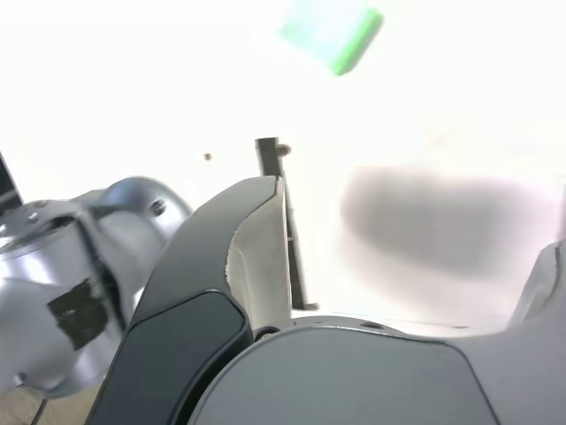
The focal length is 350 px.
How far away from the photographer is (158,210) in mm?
284

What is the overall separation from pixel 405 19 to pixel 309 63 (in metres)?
0.058

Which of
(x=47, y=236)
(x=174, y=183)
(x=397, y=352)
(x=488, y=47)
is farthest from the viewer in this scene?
(x=174, y=183)

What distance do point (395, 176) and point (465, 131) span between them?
4.8 cm

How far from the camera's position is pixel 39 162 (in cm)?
32.8

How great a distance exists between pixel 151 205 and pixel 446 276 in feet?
0.763

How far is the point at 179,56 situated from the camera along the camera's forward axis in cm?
24.0

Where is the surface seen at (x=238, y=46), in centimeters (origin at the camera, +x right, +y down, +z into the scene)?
(-2.7, -10.9, 22.4)

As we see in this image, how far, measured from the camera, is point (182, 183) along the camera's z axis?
0.285 meters

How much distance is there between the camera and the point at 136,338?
6.7 cm

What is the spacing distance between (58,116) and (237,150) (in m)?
0.170

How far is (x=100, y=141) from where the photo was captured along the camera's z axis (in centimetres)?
29.4

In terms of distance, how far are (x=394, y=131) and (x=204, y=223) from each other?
0.162 m

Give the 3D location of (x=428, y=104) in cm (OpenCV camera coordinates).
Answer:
(8.7, -6.4, 20.2)

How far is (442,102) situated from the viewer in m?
0.199

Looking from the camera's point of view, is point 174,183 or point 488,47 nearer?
point 488,47

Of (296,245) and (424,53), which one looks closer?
(424,53)

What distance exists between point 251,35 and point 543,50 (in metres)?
0.162

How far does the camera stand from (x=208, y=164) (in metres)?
0.269

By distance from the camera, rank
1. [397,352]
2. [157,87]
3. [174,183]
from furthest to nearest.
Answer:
[174,183]
[157,87]
[397,352]

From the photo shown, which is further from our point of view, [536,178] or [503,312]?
[503,312]

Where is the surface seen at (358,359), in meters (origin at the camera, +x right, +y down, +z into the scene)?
(0.013, 0.024, 0.055)

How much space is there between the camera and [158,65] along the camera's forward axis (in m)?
0.248
